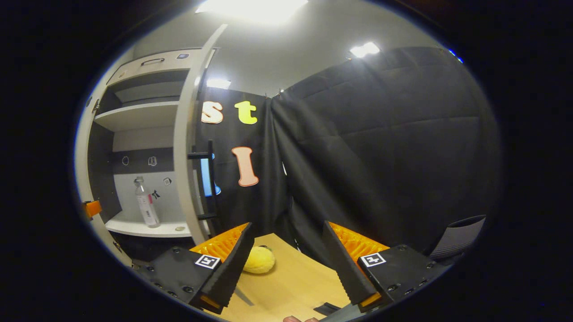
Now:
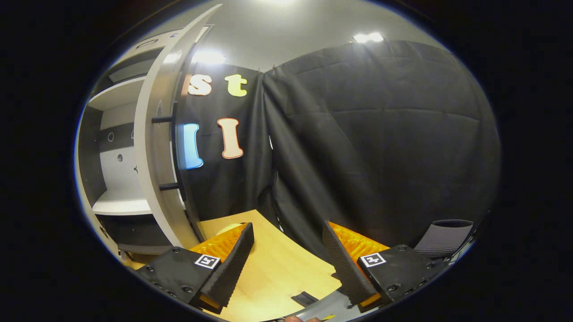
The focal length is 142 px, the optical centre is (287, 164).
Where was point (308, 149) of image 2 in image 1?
[321, 172]
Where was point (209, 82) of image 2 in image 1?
[220, 109]
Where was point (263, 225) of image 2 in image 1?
[282, 247]
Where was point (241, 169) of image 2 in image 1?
[257, 196]
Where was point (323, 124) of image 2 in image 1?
[334, 146]
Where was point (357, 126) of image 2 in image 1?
[366, 145]
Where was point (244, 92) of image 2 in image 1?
[255, 119]
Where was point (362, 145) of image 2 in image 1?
[373, 164]
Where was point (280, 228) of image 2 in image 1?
[298, 248]
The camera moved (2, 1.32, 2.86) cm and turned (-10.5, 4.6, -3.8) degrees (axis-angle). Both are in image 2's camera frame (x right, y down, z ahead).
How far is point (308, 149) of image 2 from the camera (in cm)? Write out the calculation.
Match in image 1: (321, 172)
Lens distortion: small
With the camera's turn undone = (321, 172) rotated by (10.5, -4.6, 3.8) degrees = (310, 148)
Parallax in x = 310 - 308 = 2 px, too small to triangulate
Estimated depth ≈ 86.3 cm
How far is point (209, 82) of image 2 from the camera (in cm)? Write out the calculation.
Match in image 1: (220, 109)
Lens distortion: too large to triangulate
Estimated depth ≈ 76.0 cm
